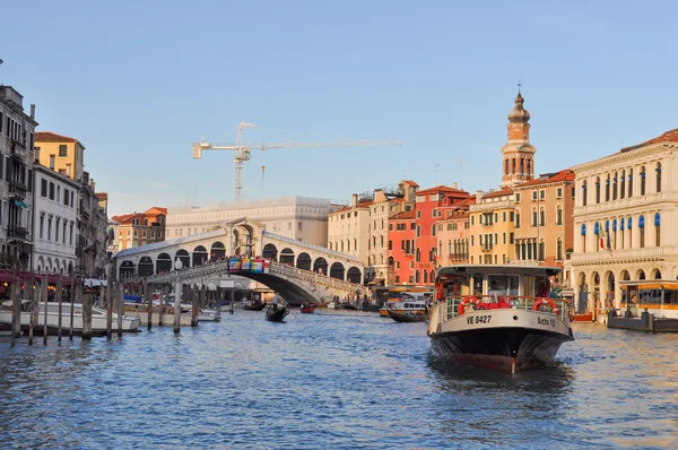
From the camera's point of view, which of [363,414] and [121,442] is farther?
[363,414]

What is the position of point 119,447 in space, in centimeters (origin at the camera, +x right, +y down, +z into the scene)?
(-300, 303, 1734)

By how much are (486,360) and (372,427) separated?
775 cm

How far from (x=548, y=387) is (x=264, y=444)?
8.85 metres

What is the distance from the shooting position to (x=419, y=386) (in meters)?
25.4

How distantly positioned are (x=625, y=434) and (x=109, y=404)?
867cm

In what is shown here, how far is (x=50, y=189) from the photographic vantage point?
5872cm

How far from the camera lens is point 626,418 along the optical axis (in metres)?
20.6

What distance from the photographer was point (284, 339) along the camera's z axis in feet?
146

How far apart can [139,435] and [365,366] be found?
42.4 ft

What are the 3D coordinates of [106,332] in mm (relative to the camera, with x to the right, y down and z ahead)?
(-6946, 3228, 38000)

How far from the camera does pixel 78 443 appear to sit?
17.5 m

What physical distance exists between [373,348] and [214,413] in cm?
1789

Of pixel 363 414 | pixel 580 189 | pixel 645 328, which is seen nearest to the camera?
pixel 363 414

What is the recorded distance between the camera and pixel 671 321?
51656 mm

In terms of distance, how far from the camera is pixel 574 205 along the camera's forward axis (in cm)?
7644

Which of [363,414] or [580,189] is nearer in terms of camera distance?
[363,414]

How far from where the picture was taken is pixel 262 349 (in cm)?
3759

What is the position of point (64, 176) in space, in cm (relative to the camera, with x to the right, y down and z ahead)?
(-1325, -232, 6141)

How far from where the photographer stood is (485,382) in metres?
25.3

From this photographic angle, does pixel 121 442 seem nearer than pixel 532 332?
Yes

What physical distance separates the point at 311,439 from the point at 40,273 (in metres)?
35.4

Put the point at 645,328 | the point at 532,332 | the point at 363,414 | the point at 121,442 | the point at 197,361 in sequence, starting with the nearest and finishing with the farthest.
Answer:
the point at 121,442 < the point at 363,414 < the point at 532,332 < the point at 197,361 < the point at 645,328
